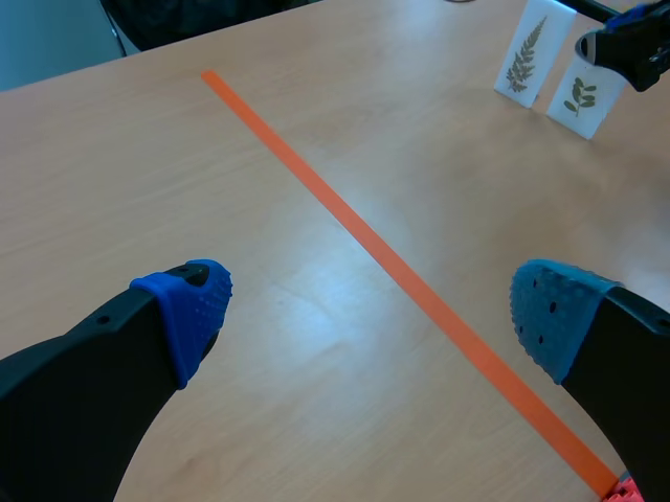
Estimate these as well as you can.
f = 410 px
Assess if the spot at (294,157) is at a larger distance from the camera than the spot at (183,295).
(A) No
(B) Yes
B
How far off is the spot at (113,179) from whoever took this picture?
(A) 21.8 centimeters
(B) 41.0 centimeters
B
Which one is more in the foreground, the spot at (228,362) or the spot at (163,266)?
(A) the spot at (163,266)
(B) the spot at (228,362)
B
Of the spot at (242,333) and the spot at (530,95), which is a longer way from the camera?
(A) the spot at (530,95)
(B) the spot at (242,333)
A
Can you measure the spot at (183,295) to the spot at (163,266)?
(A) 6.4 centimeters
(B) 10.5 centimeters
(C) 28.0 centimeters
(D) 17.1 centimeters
C
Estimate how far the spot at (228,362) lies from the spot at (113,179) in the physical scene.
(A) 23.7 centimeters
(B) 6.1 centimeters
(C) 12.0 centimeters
A
